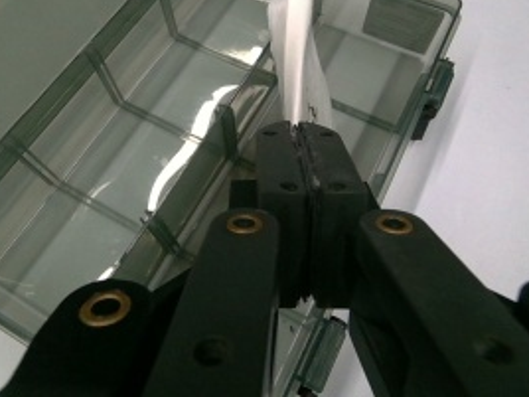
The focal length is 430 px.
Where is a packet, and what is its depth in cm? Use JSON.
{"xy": [299, 42], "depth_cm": 13.1}
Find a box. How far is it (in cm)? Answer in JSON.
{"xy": [46, 220], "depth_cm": 18.3}
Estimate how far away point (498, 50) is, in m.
0.23
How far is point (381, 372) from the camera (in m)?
0.07
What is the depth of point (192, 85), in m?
0.21
